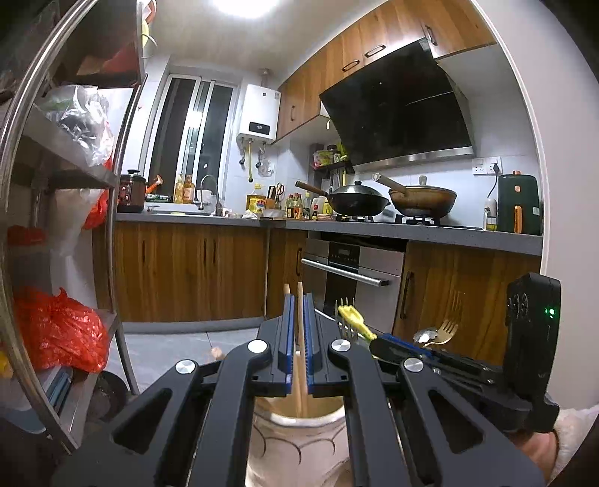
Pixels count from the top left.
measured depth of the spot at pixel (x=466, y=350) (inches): 17.5
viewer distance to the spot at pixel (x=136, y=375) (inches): 32.4
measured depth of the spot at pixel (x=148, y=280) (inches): 47.9
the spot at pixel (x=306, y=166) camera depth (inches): 79.9
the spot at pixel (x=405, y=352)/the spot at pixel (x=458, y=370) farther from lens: spot at pixel (x=405, y=352)
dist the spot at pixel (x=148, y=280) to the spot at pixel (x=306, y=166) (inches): 63.5
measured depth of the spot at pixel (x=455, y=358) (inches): 6.0
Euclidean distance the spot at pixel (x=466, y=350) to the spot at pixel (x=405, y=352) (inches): 19.8
